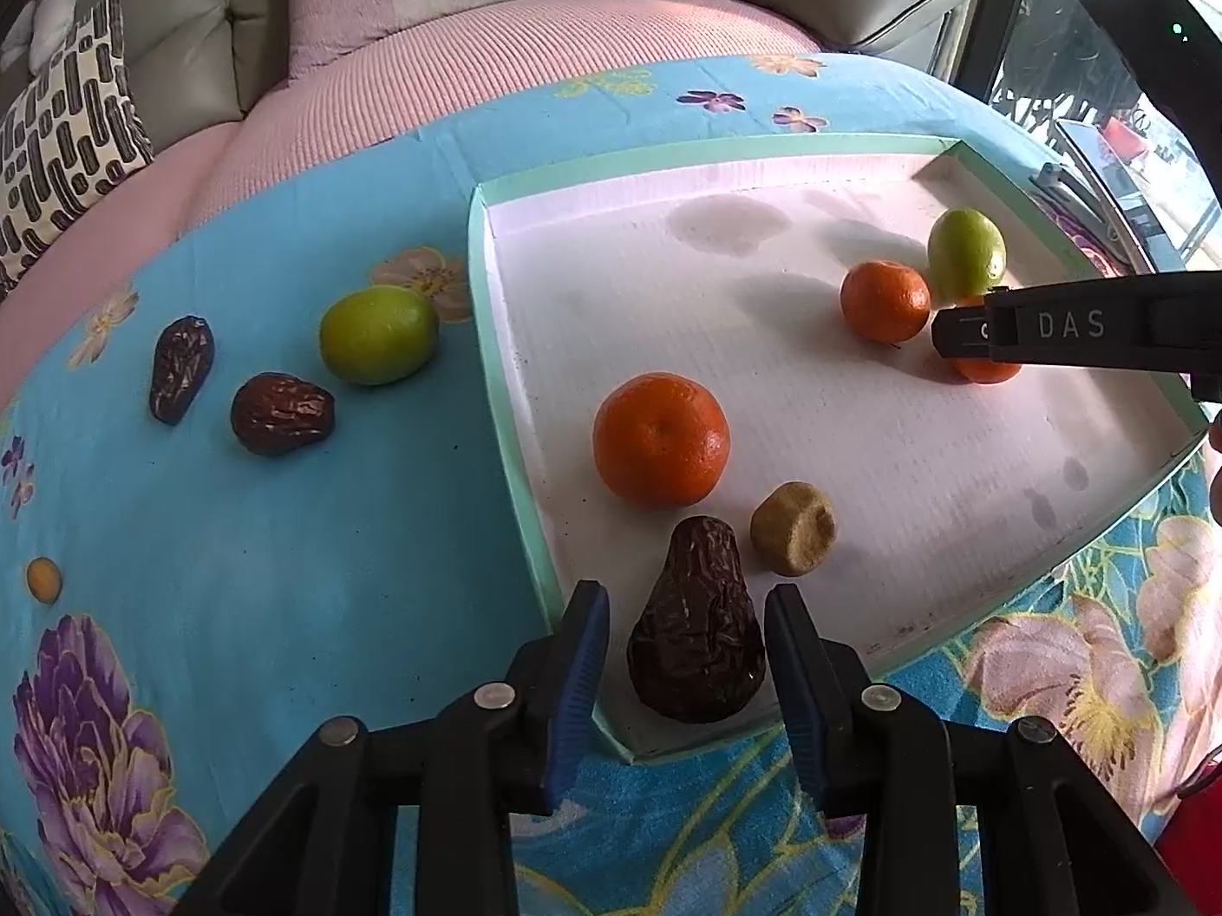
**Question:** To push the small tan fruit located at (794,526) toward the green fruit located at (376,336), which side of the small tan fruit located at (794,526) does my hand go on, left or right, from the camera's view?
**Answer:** right

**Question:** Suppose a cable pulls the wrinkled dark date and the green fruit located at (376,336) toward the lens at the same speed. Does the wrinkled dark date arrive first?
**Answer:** yes

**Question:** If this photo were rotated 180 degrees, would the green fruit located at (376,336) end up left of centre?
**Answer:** no

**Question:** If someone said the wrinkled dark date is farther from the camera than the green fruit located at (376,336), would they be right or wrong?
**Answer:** wrong

